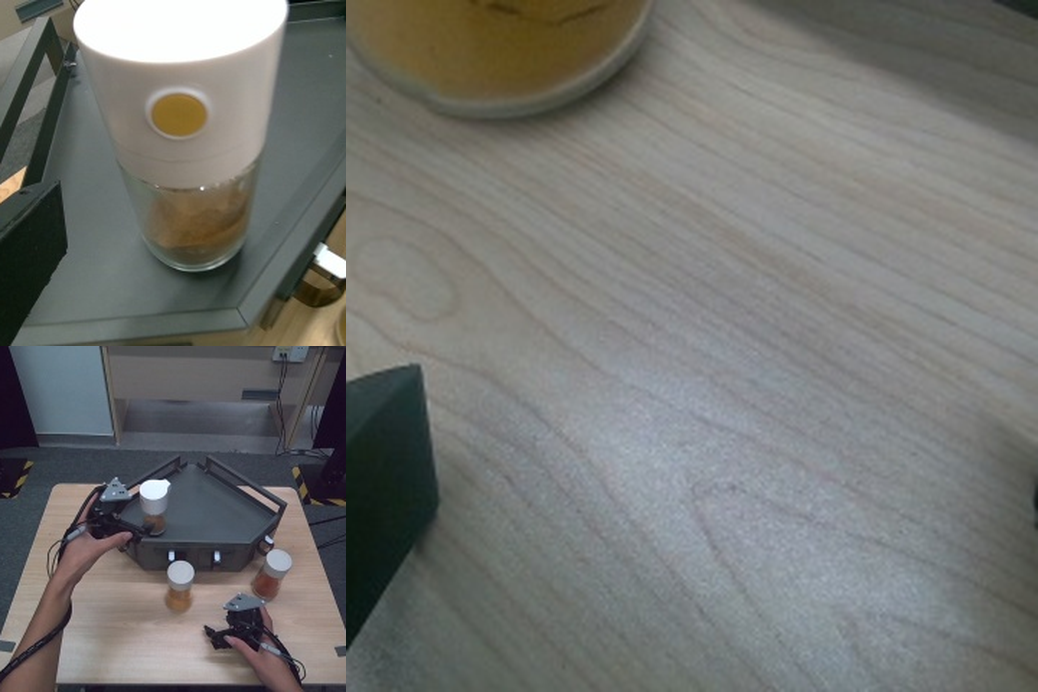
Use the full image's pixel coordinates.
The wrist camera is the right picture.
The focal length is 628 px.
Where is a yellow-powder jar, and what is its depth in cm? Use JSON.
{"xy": [491, 44], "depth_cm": 10.6}
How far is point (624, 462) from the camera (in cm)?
9.5
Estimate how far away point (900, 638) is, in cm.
8.4
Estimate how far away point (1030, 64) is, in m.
0.13
